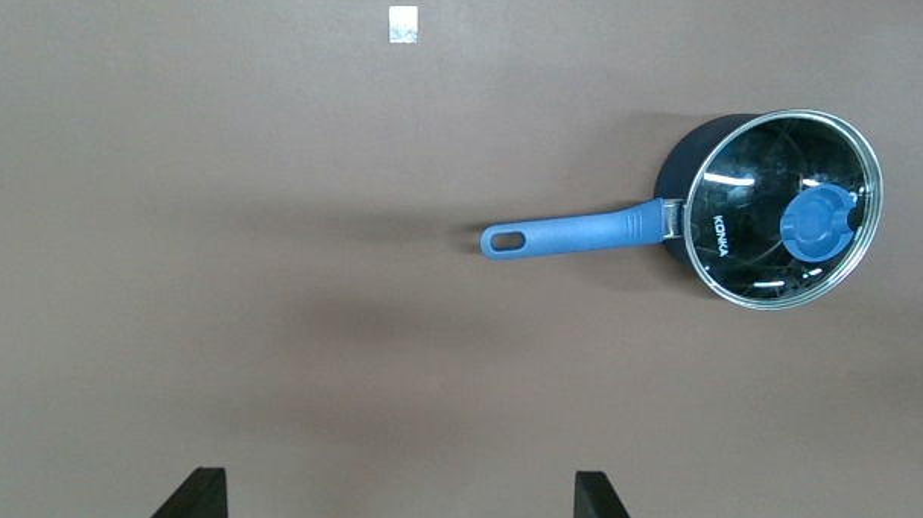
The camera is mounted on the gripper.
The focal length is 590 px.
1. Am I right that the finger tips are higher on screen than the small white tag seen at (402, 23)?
No.
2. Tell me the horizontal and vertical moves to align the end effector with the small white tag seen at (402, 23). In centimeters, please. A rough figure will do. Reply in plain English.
Aligning the claw with the small white tag seen at (402, 23) in the gripper frame takes 2 cm left and 24 cm up.
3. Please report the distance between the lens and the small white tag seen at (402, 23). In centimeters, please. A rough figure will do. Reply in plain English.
The small white tag seen at (402, 23) appears at a camera distance of 52 cm.
